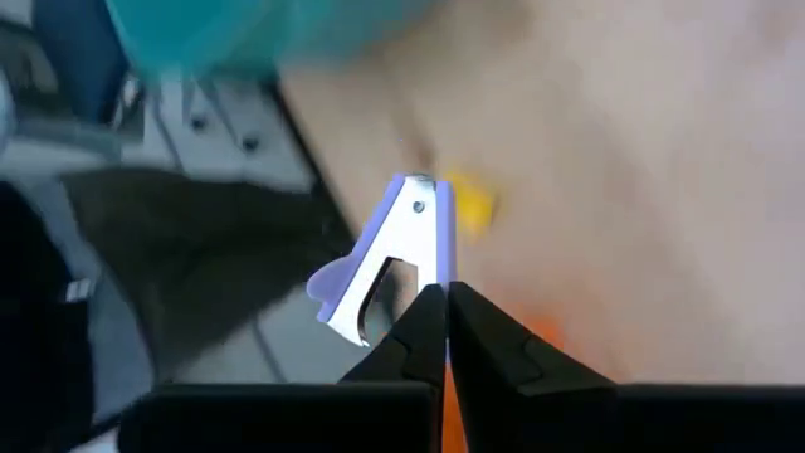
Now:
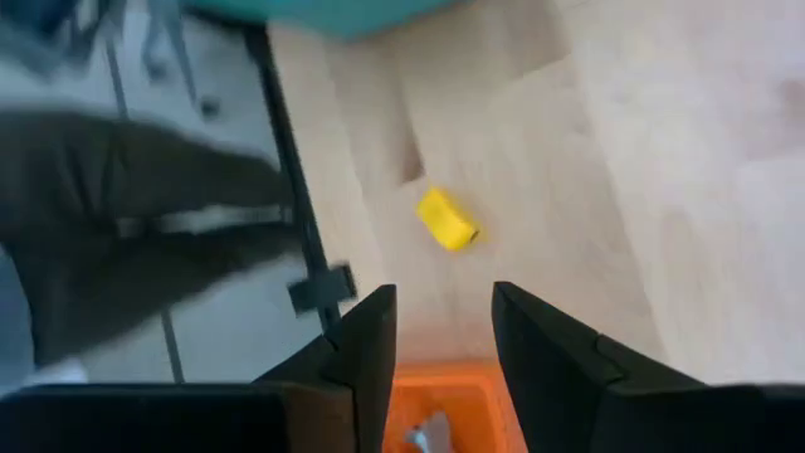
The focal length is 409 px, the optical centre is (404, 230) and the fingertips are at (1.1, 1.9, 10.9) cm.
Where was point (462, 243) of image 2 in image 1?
[484, 220]
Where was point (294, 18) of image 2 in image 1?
[295, 57]
